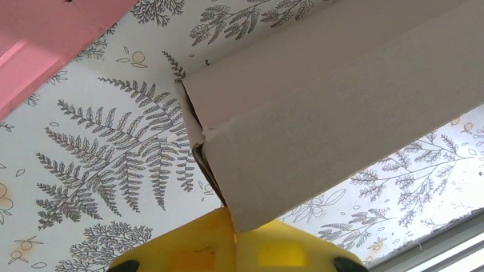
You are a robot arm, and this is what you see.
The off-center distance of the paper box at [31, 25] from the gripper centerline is 11.2 centimeters left.
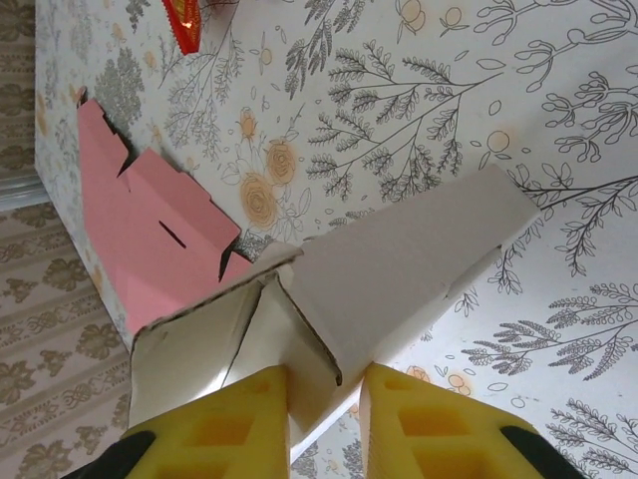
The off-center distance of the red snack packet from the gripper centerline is 8.1 centimeters left.
